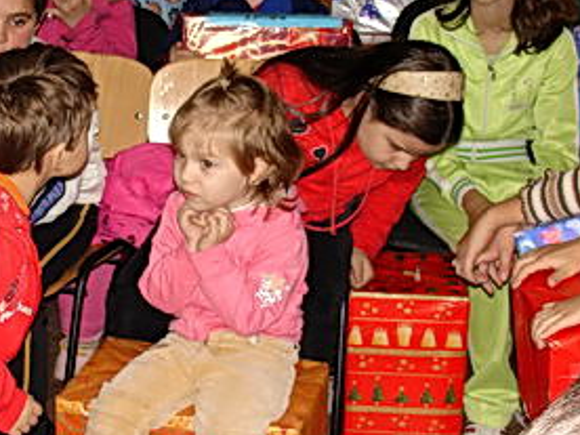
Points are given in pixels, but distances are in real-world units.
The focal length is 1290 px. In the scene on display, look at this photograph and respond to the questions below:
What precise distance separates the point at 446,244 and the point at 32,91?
1.31m

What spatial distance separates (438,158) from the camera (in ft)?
10.8

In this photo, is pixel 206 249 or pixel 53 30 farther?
pixel 53 30

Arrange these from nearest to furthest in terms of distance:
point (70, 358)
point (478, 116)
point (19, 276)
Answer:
point (19, 276) → point (70, 358) → point (478, 116)

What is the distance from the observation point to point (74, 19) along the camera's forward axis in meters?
3.86

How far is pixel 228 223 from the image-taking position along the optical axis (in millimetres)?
2425

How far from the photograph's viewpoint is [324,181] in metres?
2.89

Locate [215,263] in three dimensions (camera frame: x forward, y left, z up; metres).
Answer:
(2.44, 0.14, -0.09)

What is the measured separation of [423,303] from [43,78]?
105cm

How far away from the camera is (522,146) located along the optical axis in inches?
132

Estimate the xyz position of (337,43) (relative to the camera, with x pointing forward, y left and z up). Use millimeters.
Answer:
(3127, -112, 419)

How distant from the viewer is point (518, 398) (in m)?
3.22

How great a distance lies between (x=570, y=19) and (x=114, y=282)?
1.42m

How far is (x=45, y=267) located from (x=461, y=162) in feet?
3.73

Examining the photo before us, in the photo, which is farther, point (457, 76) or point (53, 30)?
point (53, 30)

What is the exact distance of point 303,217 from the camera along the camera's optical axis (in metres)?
2.90

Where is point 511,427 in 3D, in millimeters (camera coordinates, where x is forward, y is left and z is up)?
(3237, -541, -517)

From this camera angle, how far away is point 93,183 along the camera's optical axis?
2.96 metres

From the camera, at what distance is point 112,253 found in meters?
2.84

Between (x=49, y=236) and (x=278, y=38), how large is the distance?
76 cm

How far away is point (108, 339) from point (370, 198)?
2.44 ft

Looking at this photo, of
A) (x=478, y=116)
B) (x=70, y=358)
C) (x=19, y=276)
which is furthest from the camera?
(x=478, y=116)
